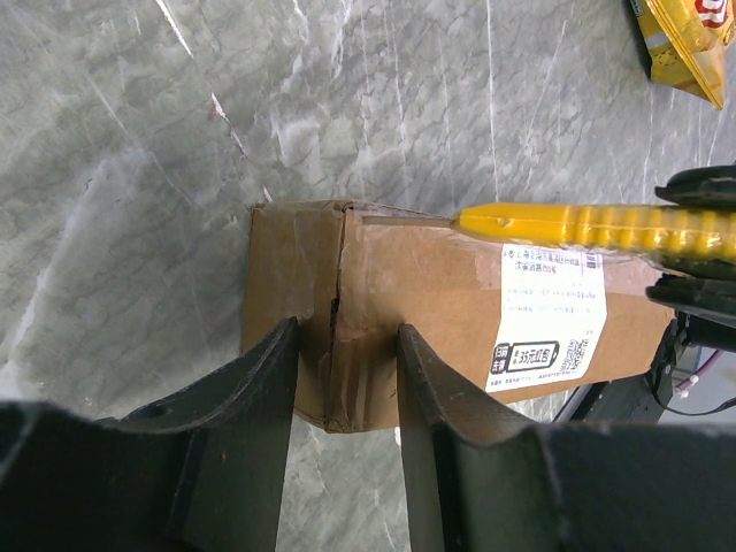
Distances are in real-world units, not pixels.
The direct distance between point (x=529, y=374) and point (x=94, y=336) works out to 7 inches.
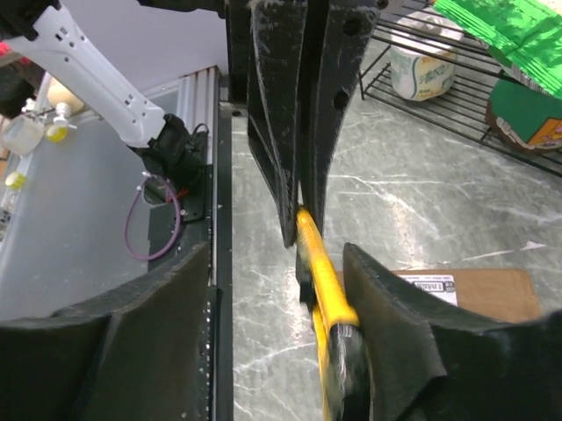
The direct distance between point (x=226, y=404) and point (x=507, y=225) works out to 18 inches.
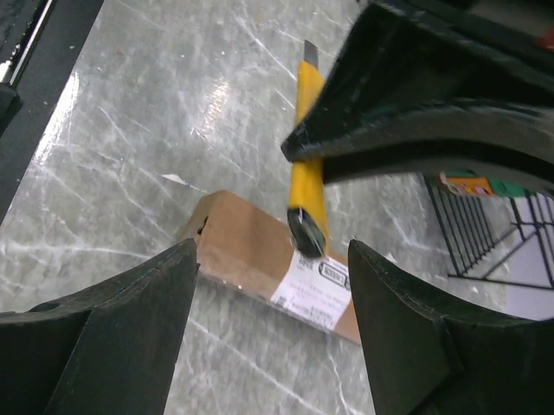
The direct distance between point (x=206, y=119) and point (x=208, y=247) works out to 6 inches.
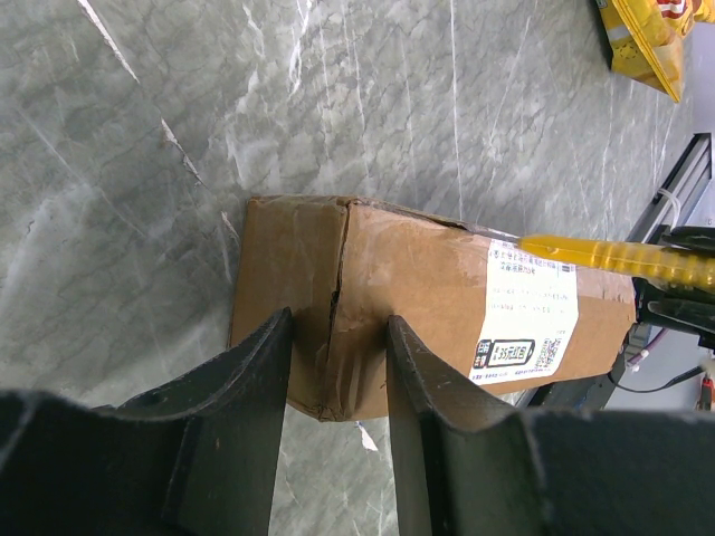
The direct distance between point (x=140, y=220) and point (x=398, y=306) works out to 4 inches.
